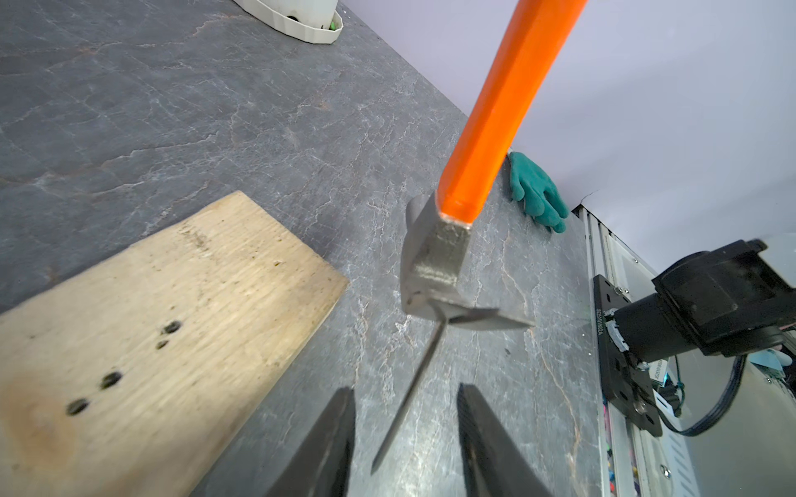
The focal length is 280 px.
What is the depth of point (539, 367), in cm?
25.5
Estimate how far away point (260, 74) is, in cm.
28.9
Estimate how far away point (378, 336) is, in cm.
19.3
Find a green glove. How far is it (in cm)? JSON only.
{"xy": [537, 198], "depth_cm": 40.4}
